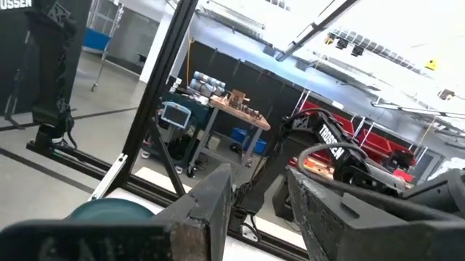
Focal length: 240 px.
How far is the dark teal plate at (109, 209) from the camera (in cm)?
51.3
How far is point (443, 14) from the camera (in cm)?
259.8
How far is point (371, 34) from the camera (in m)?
3.502
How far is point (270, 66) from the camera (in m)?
4.919
